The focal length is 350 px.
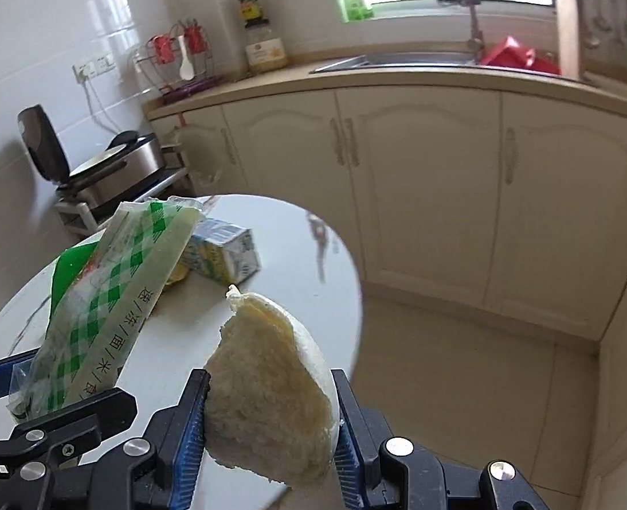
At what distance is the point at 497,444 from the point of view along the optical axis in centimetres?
67.0

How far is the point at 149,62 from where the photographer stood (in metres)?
1.03

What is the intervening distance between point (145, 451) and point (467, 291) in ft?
3.16

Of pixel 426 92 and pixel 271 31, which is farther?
pixel 271 31

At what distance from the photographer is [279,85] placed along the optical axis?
829 mm

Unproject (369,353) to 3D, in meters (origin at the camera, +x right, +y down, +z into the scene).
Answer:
(0.162, 0.271, 0.964)

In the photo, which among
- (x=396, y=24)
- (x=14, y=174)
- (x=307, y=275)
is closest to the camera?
(x=307, y=275)

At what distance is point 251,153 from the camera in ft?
3.31

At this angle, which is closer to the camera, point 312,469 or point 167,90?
point 312,469

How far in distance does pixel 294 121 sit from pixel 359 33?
0.54 m

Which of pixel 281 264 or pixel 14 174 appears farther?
pixel 14 174

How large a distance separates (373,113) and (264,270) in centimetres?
59.5

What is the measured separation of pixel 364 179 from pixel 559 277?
558 millimetres

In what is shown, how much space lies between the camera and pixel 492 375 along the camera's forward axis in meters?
0.82

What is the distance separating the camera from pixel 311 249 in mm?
321

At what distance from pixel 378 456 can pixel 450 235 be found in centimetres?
84.6

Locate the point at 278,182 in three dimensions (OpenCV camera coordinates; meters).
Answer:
(-0.100, -0.214, 1.031)

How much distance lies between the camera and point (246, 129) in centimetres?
96.8

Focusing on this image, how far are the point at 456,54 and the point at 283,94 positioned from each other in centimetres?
57.1

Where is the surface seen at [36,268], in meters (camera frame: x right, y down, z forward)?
(-0.850, 0.020, 0.854)

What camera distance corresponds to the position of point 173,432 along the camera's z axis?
75mm

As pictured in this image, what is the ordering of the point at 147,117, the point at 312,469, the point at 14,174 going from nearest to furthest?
1. the point at 312,469
2. the point at 14,174
3. the point at 147,117

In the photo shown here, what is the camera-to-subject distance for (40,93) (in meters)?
0.78
